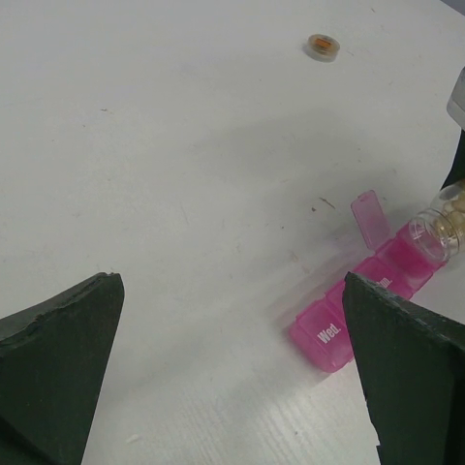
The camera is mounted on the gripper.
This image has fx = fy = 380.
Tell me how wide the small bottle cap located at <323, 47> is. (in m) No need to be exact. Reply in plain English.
The breadth of the small bottle cap located at <323, 47> is about 0.04 m.
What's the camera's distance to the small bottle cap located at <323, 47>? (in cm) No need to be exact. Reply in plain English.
Measured from the camera, the small bottle cap located at <323, 47> is 45 cm away.
